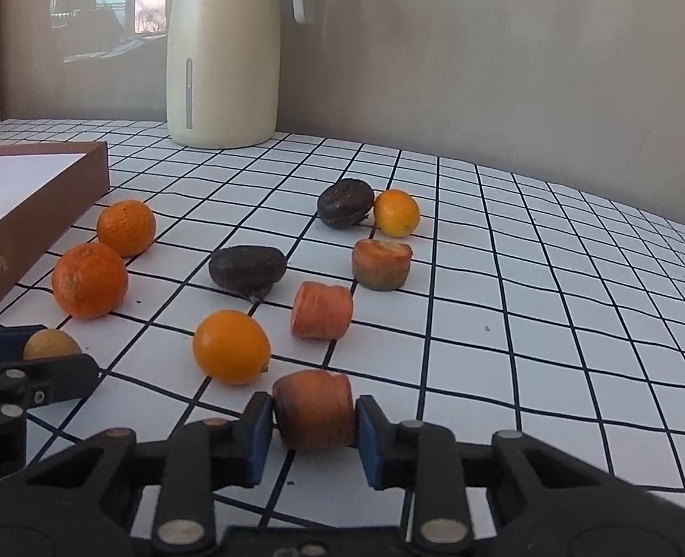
**Compute the norm of the vector from pixel x=509, y=390 to pixel x=63, y=250. I need it in cm. Roughly is fine.**
Around 30 centimetres.

**When you look at this picture and think about how far things are from the camera, which would you say is nearer, pixel x=336, y=490 or pixel x=63, y=250?**
It's pixel x=336, y=490.

**the depth at pixel x=154, y=64 (cm)? Roughly is fine.**
Around 58 centimetres.

**How far is pixel x=331, y=495 away from pixel x=646, y=170 (cm)? Roughly is fine.**
It's about 60 centimetres.

**Quick one: pixel x=509, y=390 nearer the lens than pixel x=596, y=160? Return a boolean.**
true

**distance from camera to pixel x=646, y=170 (cm)? Roughly is fine.**
Maybe 50 centimetres.

